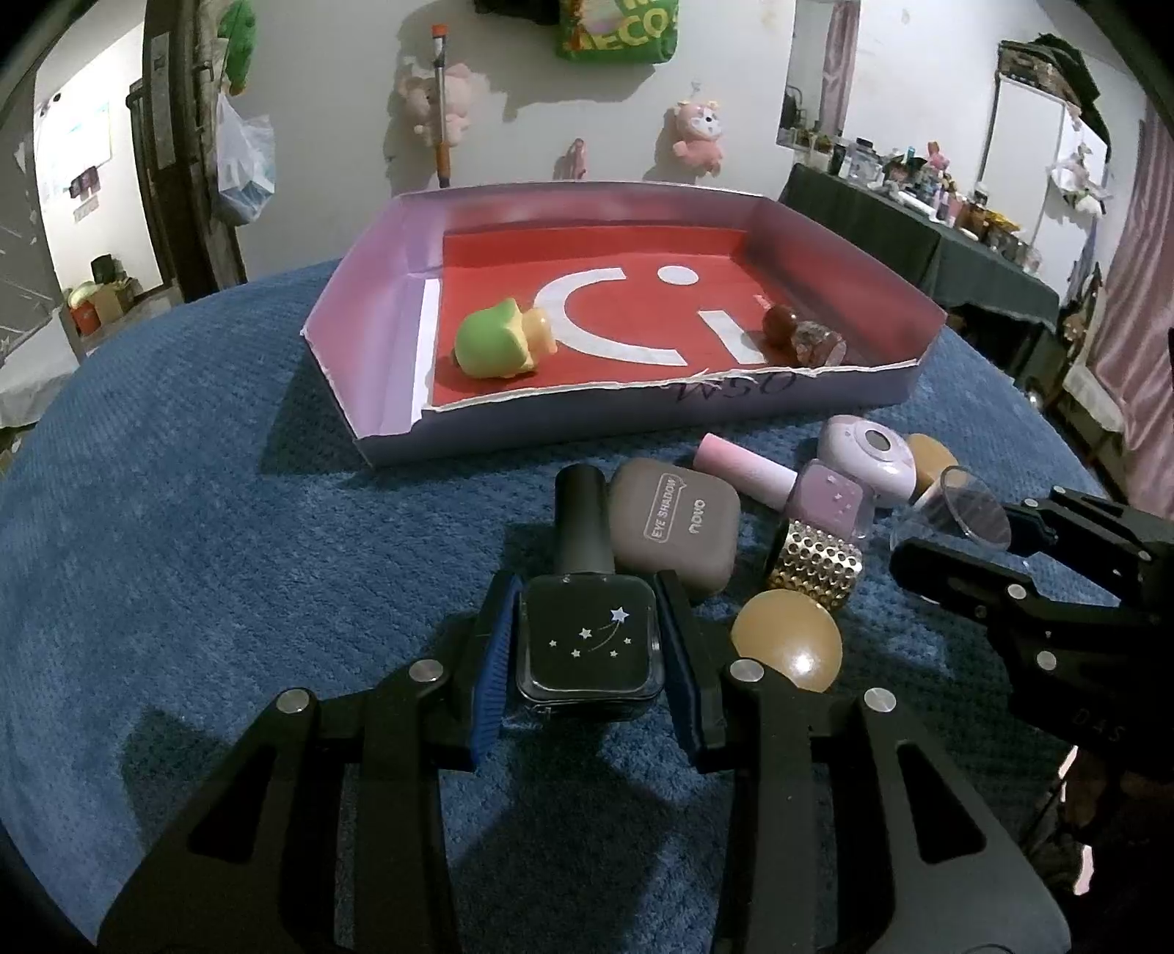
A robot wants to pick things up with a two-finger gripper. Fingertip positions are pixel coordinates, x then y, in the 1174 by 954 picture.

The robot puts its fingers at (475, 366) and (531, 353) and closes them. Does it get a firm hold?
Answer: No

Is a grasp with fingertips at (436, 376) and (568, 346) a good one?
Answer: Yes

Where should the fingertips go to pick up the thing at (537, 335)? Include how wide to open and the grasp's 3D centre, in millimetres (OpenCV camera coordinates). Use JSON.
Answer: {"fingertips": [[427, 368], [587, 360]], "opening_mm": 80, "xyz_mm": [-38, -52, 218]}

